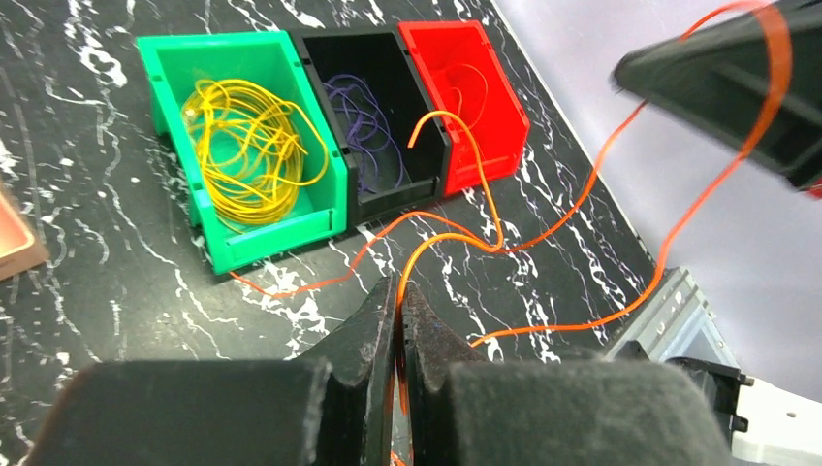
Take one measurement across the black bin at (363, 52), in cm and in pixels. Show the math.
Real size ~ 18.2 cm
Edge pixels: (352, 28), (406, 208)
Size in the image = sqrt((406 - 352)**2 + (208 - 28)**2) = 188 px
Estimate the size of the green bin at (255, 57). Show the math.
Real size ~ 18.3 cm
Edge pixels: (208, 35), (289, 248)
Size in the image = sqrt((289 - 208)**2 + (248 - 35)**2) = 228 px
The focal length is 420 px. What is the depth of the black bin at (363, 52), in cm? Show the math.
Depth = focal length * real size / size in the image = 420 * 18.2 / 188 = 40.7 cm
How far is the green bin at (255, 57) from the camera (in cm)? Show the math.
Depth = focal length * real size / size in the image = 420 * 18.3 / 228 = 33.7 cm
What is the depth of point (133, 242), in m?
0.339
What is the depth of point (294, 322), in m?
0.379
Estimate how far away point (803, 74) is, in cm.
16.1
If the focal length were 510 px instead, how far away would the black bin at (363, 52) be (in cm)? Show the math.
Depth = focal length * real size / size in the image = 510 * 18.2 / 188 = 49.4 cm
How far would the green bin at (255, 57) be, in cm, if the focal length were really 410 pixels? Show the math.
Depth = focal length * real size / size in the image = 410 * 18.3 / 228 = 32.9 cm
